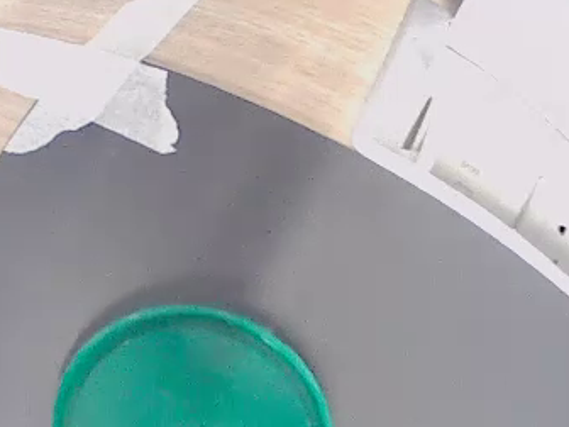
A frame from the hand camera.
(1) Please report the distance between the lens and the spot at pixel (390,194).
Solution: Estimated at 16.0 centimeters.
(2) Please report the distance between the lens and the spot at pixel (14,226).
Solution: Estimated at 14.3 centimeters.
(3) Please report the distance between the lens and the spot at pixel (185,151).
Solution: Estimated at 15.7 centimeters.
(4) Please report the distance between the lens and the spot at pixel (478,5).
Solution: Estimated at 17.9 centimeters.
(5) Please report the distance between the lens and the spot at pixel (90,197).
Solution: Estimated at 14.9 centimeters.
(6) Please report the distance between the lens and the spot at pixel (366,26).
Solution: Estimated at 18.6 centimeters.
